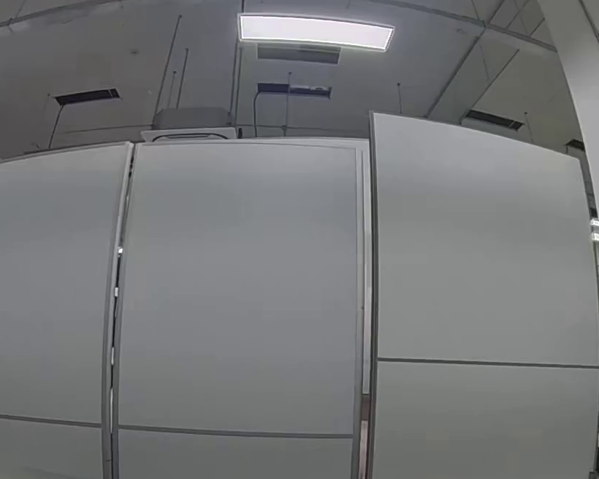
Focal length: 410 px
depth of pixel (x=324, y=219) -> Around 171.0 cm.
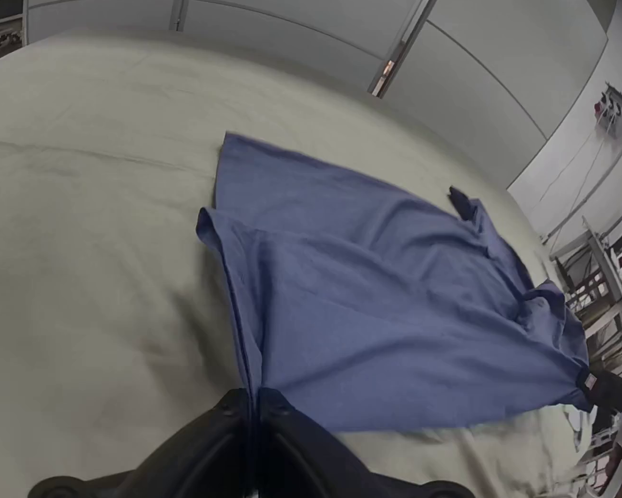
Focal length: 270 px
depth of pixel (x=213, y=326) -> Around 17.6 cm.
